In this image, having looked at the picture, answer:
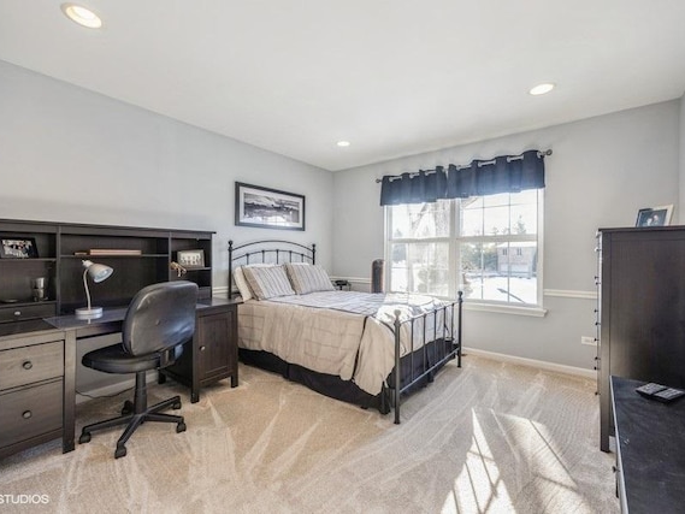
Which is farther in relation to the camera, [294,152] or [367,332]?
[294,152]

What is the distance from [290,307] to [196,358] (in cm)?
88

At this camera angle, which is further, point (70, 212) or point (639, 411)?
point (70, 212)

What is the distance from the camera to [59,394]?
75.0 inches

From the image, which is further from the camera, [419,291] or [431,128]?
[419,291]

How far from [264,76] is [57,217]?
6.23ft

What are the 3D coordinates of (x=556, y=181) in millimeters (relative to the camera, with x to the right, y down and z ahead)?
(2144, -760, 3383)

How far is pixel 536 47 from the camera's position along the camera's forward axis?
6.96ft

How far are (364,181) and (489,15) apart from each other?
119 inches

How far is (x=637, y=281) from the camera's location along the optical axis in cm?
194

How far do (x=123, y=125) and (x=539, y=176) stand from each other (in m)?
3.95

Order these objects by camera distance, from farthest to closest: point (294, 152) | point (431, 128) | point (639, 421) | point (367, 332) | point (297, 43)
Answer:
point (294, 152)
point (431, 128)
point (367, 332)
point (297, 43)
point (639, 421)

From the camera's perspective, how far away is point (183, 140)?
321 cm

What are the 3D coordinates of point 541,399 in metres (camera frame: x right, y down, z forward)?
(1.63, 1.17, 2.77)

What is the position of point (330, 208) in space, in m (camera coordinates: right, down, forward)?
(-0.19, -0.74, 5.08)

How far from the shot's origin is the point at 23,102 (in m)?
2.27

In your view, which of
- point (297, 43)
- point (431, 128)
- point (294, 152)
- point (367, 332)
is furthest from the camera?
point (294, 152)

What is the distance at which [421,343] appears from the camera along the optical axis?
9.27 feet

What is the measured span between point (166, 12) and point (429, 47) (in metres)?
1.55

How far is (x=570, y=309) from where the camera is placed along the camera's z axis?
10.9 ft

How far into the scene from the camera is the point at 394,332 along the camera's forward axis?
2.42 meters

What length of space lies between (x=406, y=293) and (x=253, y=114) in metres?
2.69

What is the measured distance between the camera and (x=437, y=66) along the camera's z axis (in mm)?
2323
